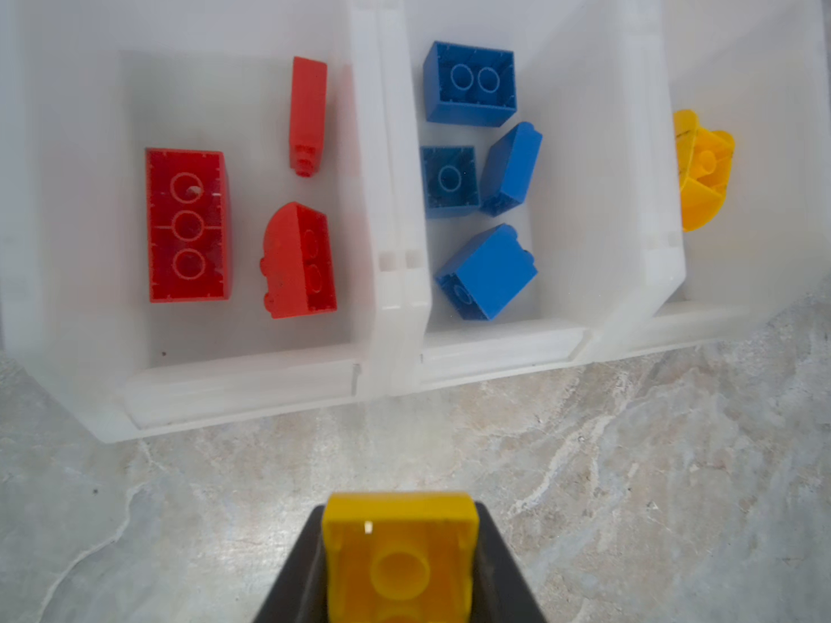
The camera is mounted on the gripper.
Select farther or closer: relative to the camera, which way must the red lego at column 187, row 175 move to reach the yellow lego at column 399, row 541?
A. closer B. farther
A
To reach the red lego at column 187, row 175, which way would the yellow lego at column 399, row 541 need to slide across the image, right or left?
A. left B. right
A
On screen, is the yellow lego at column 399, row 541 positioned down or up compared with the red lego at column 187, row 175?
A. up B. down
B
